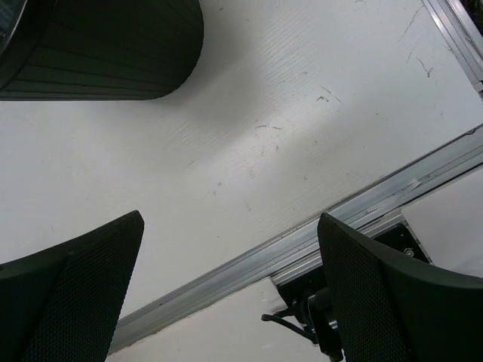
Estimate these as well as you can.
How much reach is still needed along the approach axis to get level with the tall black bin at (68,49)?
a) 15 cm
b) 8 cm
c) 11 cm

c)

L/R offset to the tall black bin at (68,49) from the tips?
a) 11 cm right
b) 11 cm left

b)

